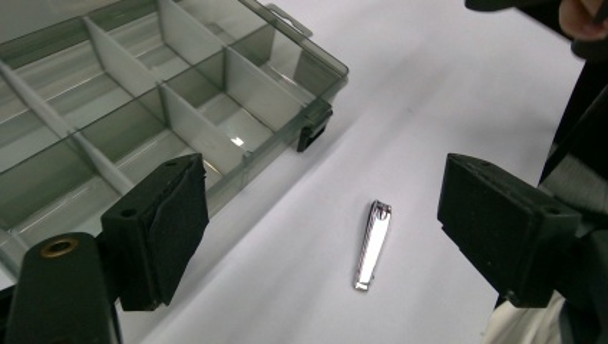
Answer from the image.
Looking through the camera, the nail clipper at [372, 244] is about 186 millimetres away.
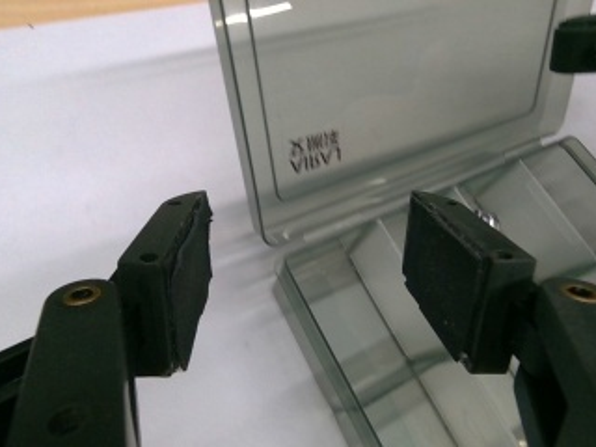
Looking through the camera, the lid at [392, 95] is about 187 millimetres away.
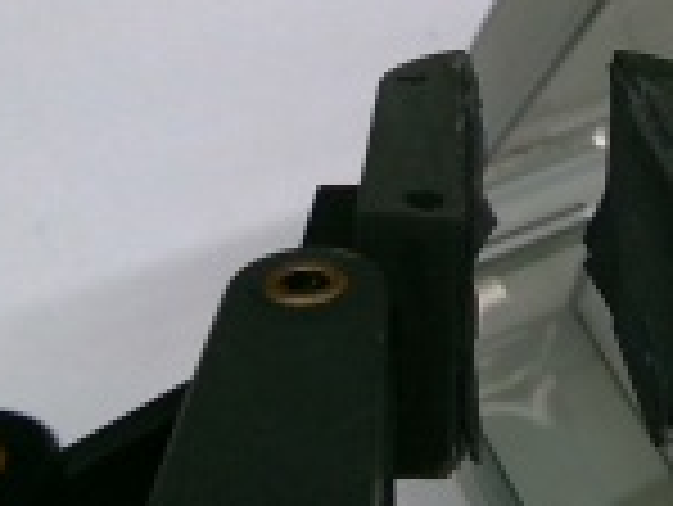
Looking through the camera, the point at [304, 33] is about 294 millimetres away.
